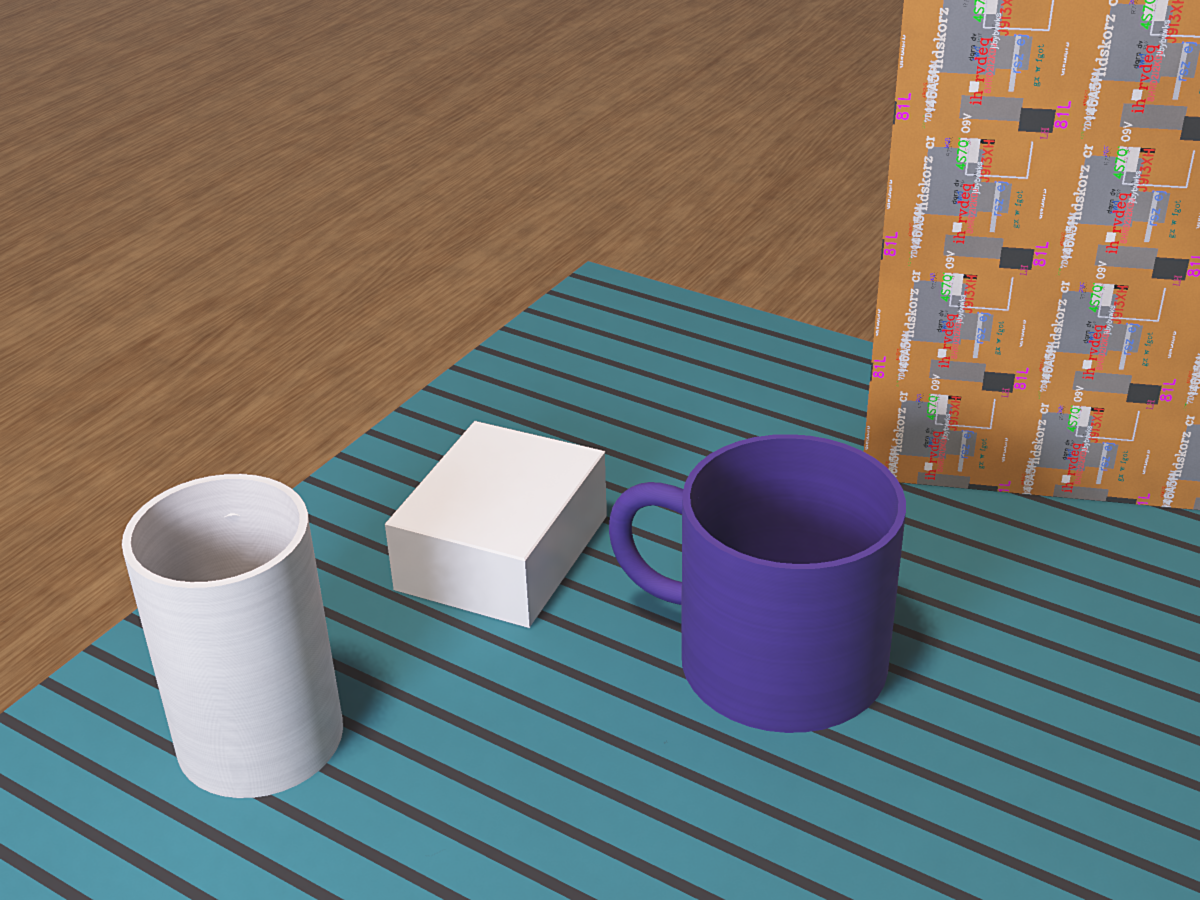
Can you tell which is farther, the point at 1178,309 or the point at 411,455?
the point at 411,455

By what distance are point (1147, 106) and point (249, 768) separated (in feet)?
1.47

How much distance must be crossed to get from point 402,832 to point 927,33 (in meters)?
0.38

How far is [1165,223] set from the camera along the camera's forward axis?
662 mm

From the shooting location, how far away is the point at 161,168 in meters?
3.17

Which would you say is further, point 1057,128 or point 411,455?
point 411,455

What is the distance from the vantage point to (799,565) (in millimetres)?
583

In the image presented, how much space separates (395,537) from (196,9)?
3.57 meters

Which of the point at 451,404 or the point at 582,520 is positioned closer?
the point at 582,520

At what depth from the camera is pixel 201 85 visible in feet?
11.57

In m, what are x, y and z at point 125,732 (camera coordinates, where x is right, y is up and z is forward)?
(-0.196, -0.116, 0.641)

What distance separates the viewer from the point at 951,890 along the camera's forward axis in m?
0.56

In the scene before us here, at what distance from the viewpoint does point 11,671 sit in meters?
1.97

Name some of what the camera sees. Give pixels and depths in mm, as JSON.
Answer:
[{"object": "mug", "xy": [770, 613], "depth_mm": 596}]

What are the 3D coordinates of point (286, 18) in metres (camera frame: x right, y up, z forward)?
(-0.779, 1.072, 3.865)

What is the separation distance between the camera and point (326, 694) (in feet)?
2.01

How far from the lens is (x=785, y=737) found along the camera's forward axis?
0.63m

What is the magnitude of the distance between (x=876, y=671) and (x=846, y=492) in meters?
0.08
